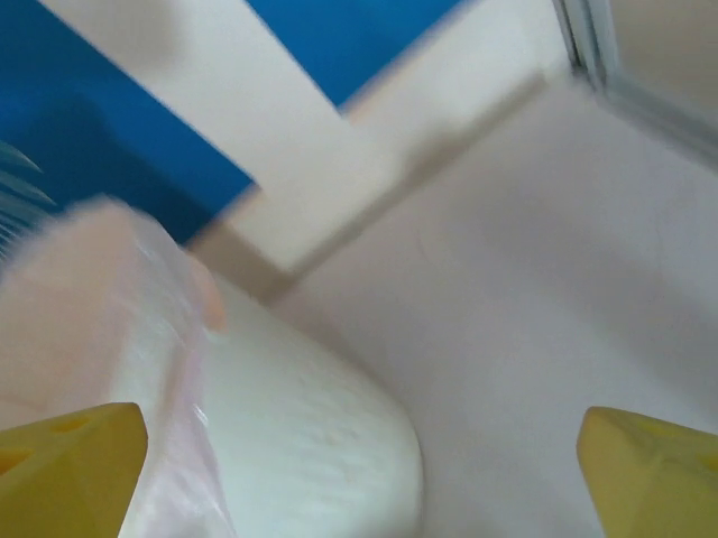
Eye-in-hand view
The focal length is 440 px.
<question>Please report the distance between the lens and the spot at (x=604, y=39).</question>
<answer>19.1 in</answer>
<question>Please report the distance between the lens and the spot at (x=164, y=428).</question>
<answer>6.4 in</answer>
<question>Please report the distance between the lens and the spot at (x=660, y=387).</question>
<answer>12.3 in</answer>
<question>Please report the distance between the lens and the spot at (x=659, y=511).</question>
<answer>2.8 in</answer>
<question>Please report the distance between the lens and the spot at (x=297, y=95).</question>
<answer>18.4 in</answer>
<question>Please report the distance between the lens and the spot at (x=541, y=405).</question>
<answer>13.9 in</answer>
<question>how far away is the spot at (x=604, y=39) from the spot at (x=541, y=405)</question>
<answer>16.1 in</answer>
